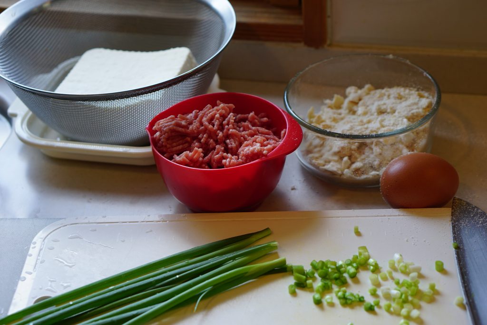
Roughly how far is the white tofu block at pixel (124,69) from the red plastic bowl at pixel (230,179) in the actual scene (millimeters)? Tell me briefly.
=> Around 186mm, point to point.
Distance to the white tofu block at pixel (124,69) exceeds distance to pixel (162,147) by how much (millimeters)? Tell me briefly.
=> by 104mm
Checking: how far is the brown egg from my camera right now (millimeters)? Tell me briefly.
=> 586mm, roughly.
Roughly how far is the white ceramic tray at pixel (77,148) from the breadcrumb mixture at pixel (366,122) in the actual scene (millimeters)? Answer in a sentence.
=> I get 249mm.
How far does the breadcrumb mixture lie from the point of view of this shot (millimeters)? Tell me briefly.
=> Roughly 658mm.
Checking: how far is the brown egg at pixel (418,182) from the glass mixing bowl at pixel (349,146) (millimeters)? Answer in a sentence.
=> It's about 69mm.
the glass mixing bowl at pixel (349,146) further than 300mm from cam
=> yes
